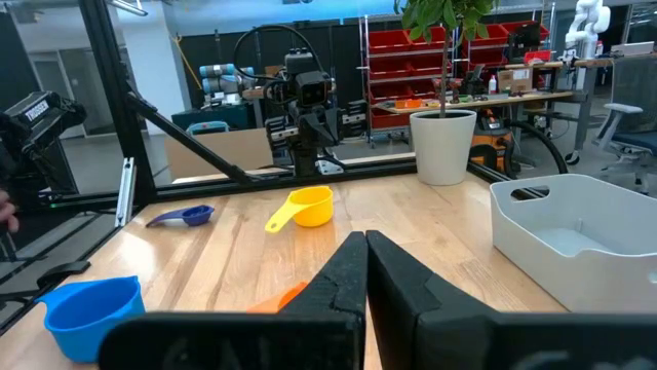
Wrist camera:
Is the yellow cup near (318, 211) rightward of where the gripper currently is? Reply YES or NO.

NO

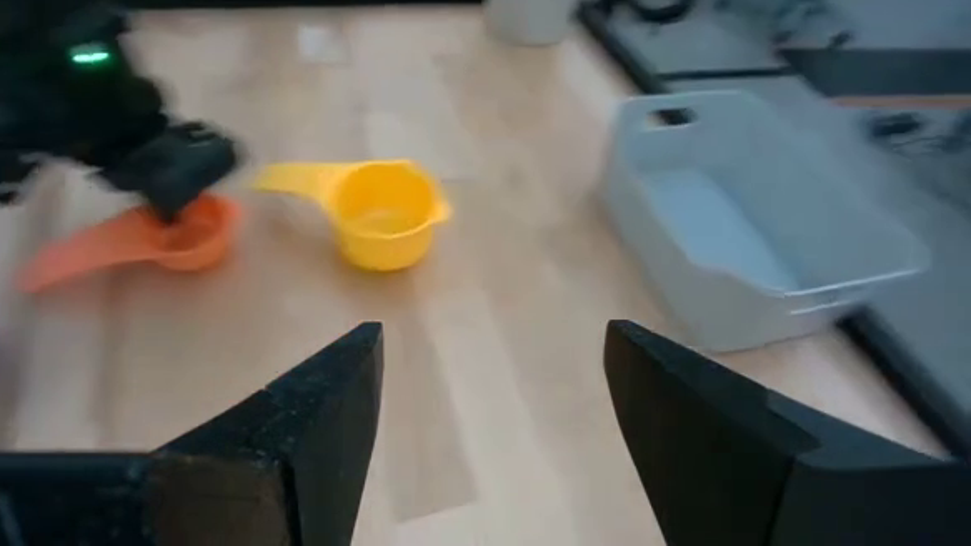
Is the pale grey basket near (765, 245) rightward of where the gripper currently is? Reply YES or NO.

YES

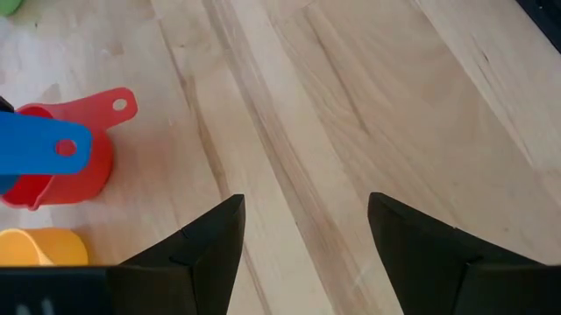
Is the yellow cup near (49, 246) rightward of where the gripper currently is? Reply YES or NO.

NO

